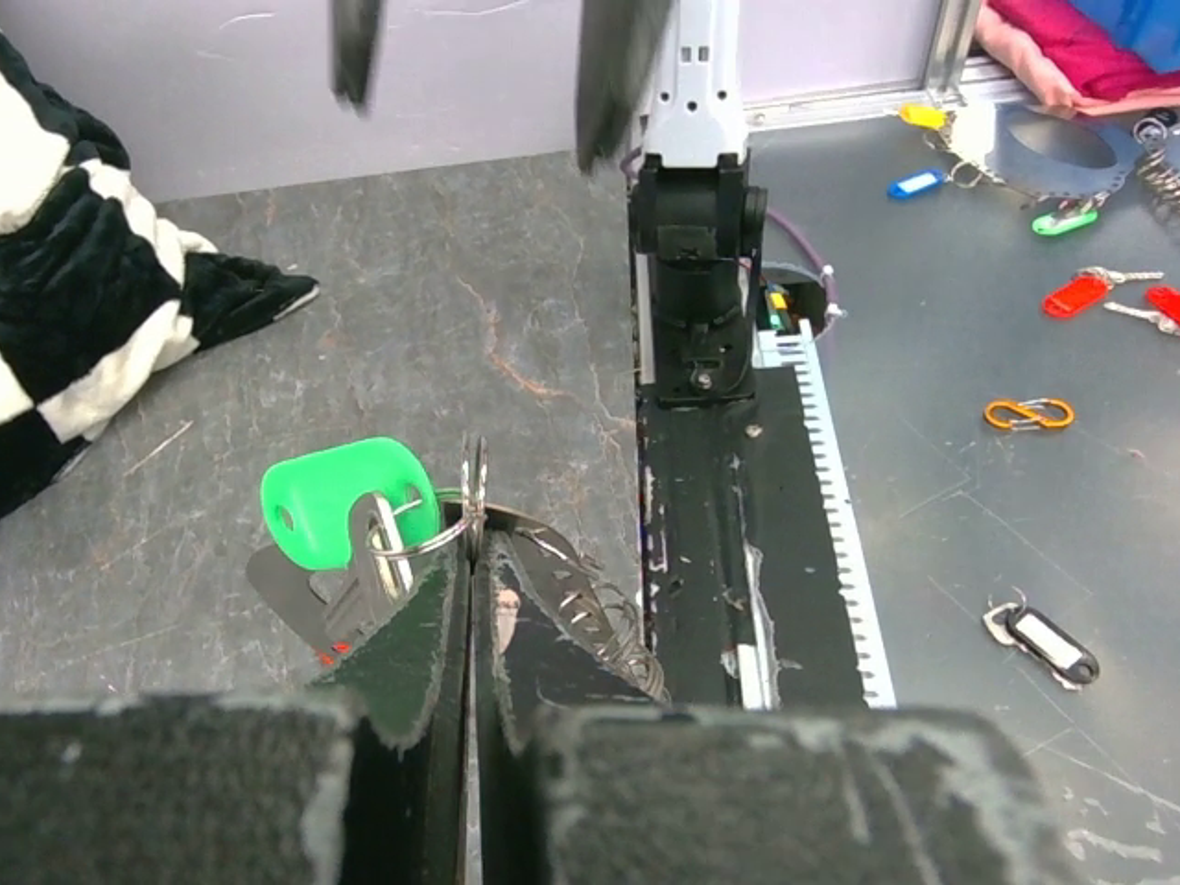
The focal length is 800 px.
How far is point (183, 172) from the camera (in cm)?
92.9
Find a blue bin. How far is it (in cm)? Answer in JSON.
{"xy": [1179, 47], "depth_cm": 64.4}
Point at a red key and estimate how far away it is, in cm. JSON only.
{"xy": [1086, 290], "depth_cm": 57.2}
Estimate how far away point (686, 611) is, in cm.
48.2
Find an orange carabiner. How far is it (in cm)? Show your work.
Position in the image: (1037, 413)
Edges: (983, 416), (1073, 412)
Size in the image = sqrt((1073 - 983)**2 + (416 - 412)**2) = 90 px
Physical size ~ 5.5 cm
Depth = focal length * physical size / size in the image = 800 * 5.5 / 90 = 48.9 cm
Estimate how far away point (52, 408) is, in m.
0.609
